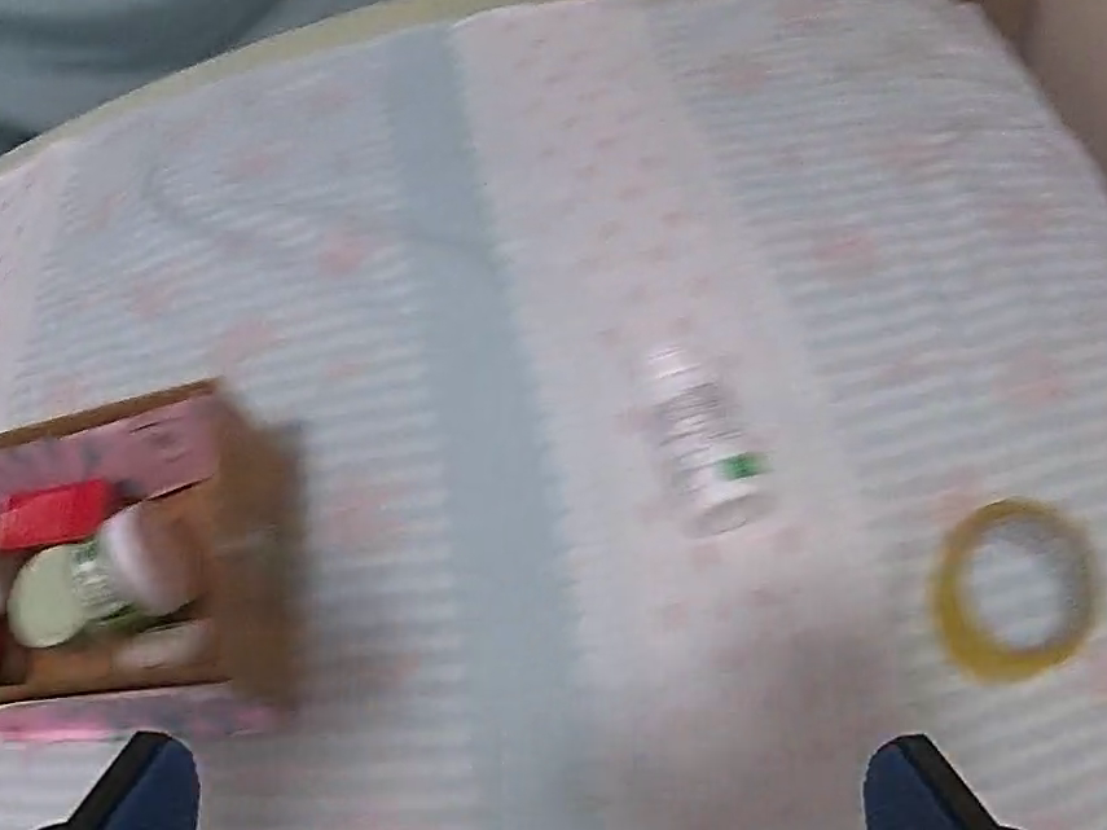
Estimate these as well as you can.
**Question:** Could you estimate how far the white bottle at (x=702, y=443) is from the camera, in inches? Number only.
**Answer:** 15.7

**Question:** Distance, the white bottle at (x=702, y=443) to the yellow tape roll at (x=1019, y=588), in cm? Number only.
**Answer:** 20.0

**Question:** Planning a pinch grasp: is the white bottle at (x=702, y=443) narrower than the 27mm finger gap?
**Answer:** no

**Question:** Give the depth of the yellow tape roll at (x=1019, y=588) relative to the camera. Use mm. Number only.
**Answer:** 374

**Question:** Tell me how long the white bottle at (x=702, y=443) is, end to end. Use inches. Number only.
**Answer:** 4.1

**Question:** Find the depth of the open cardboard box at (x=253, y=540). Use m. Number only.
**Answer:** 0.407

